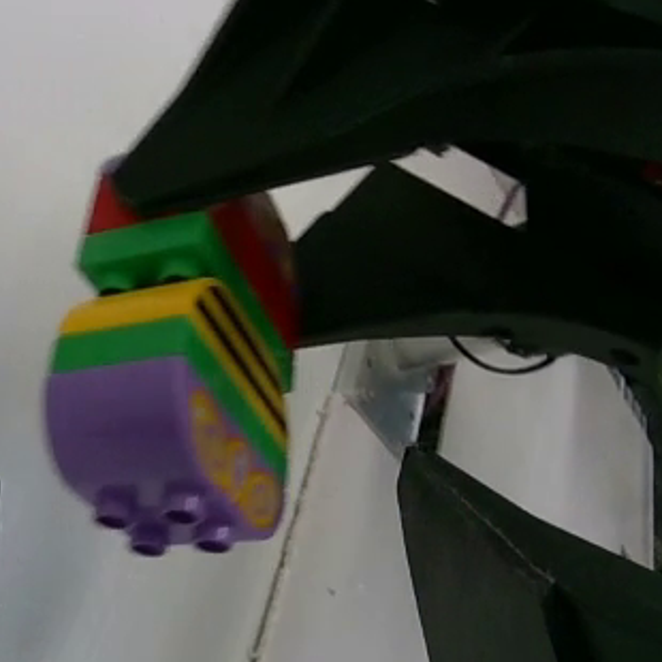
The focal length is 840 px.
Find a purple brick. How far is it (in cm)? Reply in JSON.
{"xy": [148, 455], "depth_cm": 16.3}
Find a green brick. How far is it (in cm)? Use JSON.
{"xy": [176, 246], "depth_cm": 18.0}
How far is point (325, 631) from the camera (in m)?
0.482
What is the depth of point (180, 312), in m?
0.167
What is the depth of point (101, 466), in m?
0.167
